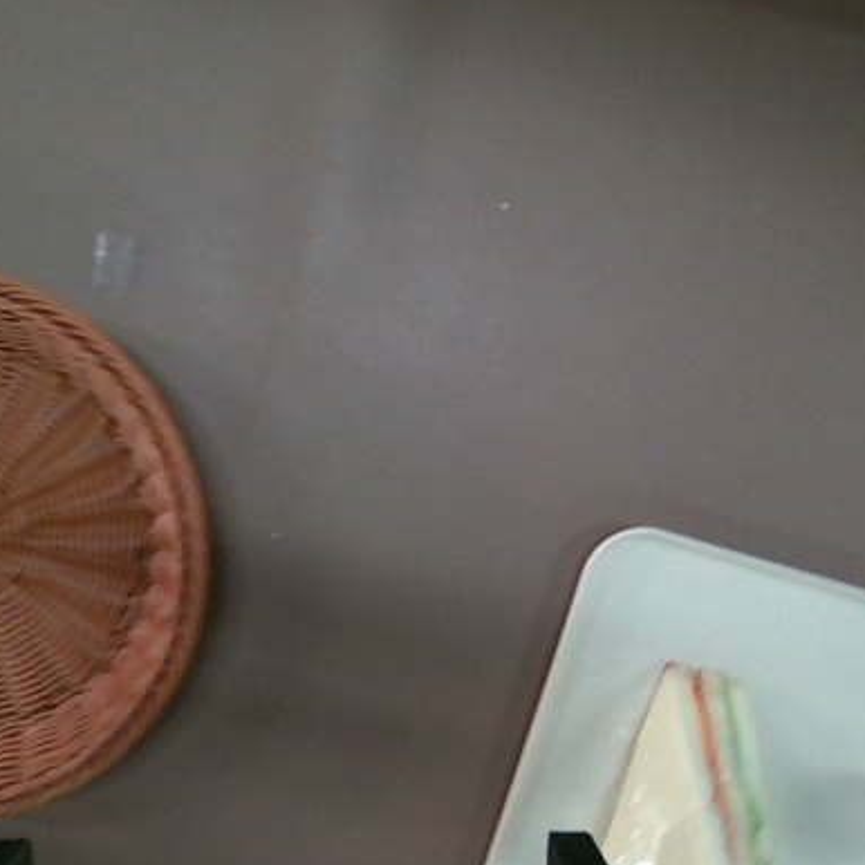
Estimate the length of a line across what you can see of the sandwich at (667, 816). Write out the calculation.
True size: about 9.1 cm
Edge pixels: (606, 826), (763, 801)
Size in pixels = sqrt((763 - 606)^2 + (826 - 801)^2) = 159 px
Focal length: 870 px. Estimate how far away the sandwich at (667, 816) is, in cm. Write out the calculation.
Distance from the camera = focal length * true size / size in pixels = 870 * 9.1 / 159 = 49.8 cm
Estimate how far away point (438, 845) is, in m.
0.524
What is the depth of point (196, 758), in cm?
52.0
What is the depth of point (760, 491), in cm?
49.4
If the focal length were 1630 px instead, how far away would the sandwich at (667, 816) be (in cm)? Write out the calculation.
Distance from the camera = focal length * true size / size in pixels = 1630 * 9.1 / 159 = 93.3 cm
